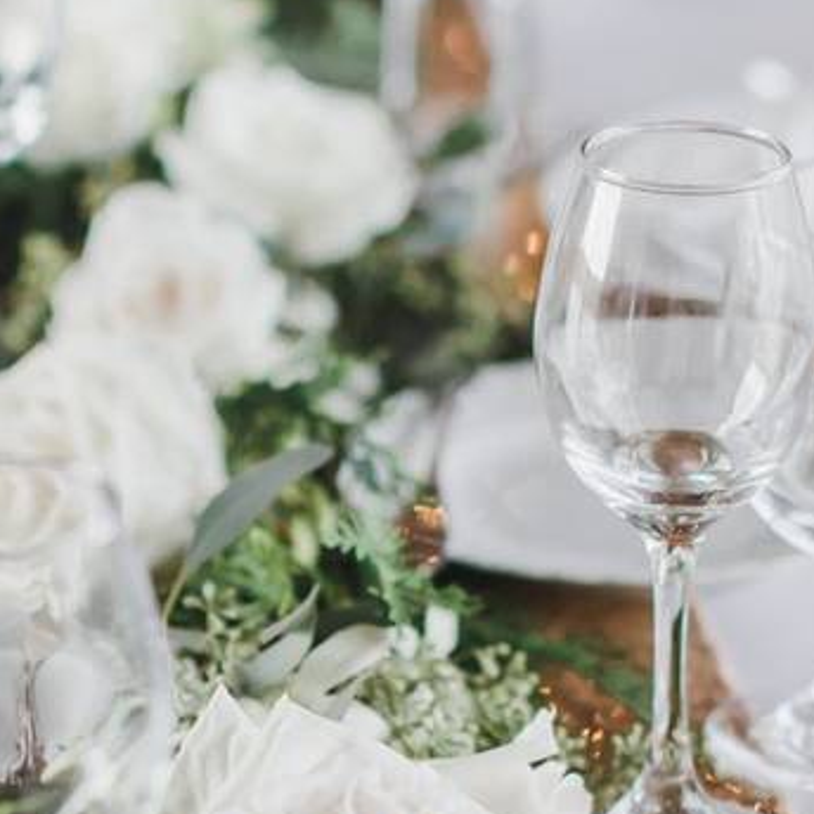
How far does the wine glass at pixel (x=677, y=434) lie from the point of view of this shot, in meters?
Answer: 1.18 meters
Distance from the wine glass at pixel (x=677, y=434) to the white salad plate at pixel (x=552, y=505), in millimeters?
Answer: 210 millimeters
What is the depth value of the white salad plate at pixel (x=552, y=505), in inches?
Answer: 55 inches
